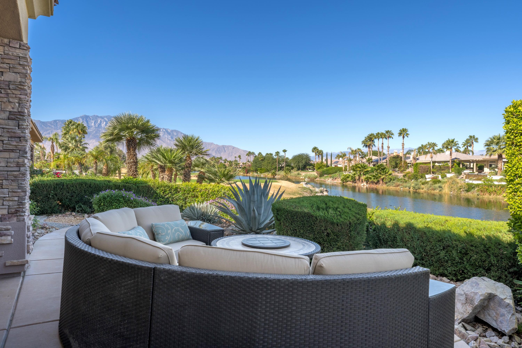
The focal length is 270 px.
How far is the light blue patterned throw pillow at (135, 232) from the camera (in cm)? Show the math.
Edges: (118, 232), (149, 238)
Real span: about 31.8 cm
Apparent span = sqrt((149 - 118)^2 + (238 - 232)^2) = 32 px
Distance from the camera = focal length * real span / apparent span = 270 * 31.8 / 32 = 268.3 cm
